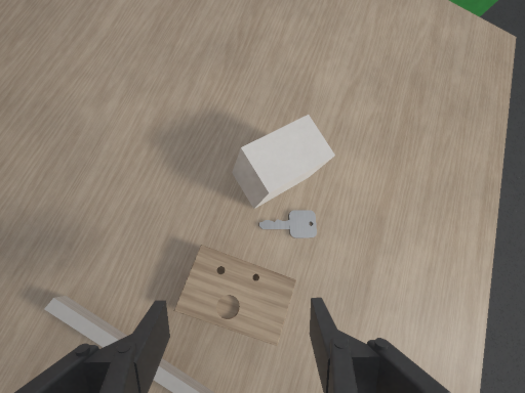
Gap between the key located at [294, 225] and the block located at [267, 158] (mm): 13
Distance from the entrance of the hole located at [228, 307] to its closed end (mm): 5
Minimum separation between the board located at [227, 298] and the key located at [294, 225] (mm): 32
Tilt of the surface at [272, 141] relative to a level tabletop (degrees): 0
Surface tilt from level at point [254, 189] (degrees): 90
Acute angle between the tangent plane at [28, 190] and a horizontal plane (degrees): 0
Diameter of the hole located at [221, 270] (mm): 6
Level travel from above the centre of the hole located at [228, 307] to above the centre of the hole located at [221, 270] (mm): 27
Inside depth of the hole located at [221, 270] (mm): 8
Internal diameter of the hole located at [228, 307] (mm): 17
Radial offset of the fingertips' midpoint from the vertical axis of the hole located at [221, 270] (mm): 22
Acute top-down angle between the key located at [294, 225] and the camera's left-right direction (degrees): 2
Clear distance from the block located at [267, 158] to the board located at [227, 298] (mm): 46
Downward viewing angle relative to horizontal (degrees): 71
